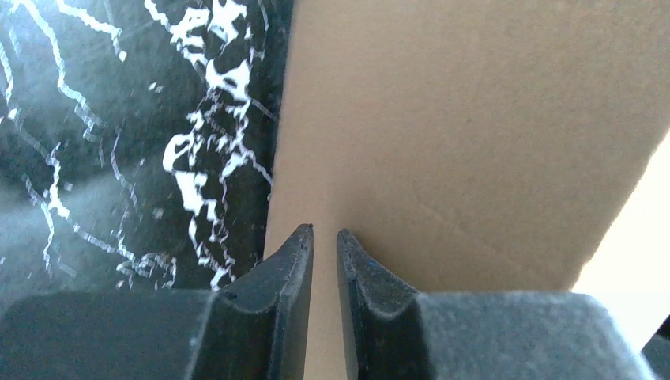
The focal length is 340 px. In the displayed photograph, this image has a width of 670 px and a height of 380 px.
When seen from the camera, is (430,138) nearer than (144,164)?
Yes

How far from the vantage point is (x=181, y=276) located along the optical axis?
220mm

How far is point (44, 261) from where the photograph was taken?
0.525ft

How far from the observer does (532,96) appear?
0.268ft

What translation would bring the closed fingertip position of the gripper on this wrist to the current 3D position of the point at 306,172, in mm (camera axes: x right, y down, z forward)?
(-9, -28, 25)

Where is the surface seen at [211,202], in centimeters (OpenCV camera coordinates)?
(-7.4, 0.6, 21.6)

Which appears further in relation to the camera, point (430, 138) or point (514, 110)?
point (430, 138)

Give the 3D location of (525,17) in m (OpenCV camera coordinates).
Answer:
(0.048, -0.043, 0.082)

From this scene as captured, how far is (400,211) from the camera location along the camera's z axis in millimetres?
121

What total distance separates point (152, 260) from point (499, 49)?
202mm

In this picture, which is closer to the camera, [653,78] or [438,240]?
[653,78]

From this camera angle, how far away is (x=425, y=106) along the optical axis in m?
0.108

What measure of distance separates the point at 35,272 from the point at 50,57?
0.099 meters

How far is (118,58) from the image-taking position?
0.494 feet

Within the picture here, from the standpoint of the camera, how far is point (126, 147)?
167 mm

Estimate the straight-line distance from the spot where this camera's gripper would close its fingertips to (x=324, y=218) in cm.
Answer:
1.4

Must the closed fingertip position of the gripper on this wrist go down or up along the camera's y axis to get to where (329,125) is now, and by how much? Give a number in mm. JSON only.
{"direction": "up", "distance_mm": 48}

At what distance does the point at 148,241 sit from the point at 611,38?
21.3 cm

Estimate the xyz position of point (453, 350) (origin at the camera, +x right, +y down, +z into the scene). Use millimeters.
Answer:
(11, 14, 30)

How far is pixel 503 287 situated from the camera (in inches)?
3.80

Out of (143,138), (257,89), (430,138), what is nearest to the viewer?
(430,138)

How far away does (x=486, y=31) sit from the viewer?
0.296 feet

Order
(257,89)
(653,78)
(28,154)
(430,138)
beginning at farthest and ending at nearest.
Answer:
(257,89), (28,154), (430,138), (653,78)

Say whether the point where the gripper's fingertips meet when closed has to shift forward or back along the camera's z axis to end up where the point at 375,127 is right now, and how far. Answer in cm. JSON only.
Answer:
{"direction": "back", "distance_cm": 2.1}

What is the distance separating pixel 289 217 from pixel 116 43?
0.379 ft

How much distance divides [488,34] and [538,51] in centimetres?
1.5

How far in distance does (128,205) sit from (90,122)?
47mm
